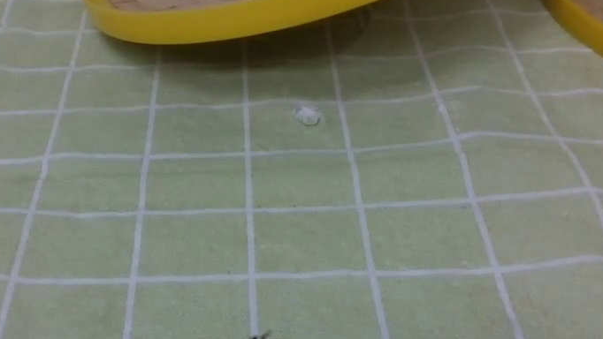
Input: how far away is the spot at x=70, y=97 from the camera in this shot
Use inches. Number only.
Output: 16.0
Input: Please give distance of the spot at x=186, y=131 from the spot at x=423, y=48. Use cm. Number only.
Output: 14.3
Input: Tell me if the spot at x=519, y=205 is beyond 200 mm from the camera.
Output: Yes.
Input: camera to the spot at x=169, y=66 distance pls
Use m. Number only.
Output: 0.428
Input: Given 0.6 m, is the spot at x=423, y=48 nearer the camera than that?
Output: Yes.
